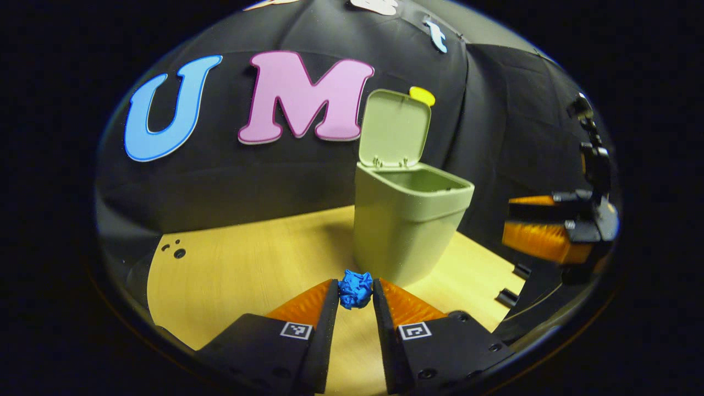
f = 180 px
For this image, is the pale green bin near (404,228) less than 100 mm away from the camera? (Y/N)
N
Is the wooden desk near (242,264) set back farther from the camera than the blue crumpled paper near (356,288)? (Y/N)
Y
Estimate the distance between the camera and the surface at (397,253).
285 mm
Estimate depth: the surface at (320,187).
557 mm
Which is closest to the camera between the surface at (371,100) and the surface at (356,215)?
The surface at (371,100)
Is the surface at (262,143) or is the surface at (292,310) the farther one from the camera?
The surface at (262,143)
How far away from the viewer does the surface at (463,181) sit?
324 mm
